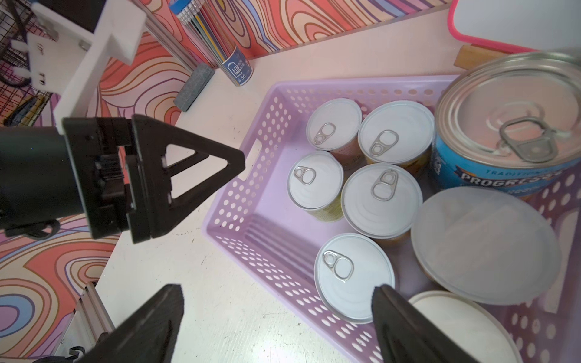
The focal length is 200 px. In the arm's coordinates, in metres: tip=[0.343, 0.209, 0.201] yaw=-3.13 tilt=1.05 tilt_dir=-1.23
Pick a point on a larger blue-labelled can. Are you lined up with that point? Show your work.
Larger blue-labelled can: pixel (509, 126)
Spot straight below the gripper: (347, 299)
Error right in the image ~ 0.137 m
Error up in the image ~ 0.099 m
Image right, in the arm's axes = (cos(yaw), sin(yaw)) = (cos(-3.13), sin(-3.13)) = (-1.000, -0.012)
Image up, in the arm's axes = (-sin(yaw), cos(yaw)) = (0.012, -1.000)
Move = error right * image right + error up * image up = 0.137 * (-1.000, -0.012) + 0.099 * (0.012, -1.000) = (-0.136, -0.101) m
Target = tip + move = (0.343, 0.209) + (-0.136, -0.101) = (0.207, 0.108) m
Distance to move = sqrt((-0.136)**2 + (-0.101)**2) = 0.169 m
Lined up (within 0.02 m)? 0.169 >= 0.02, so no
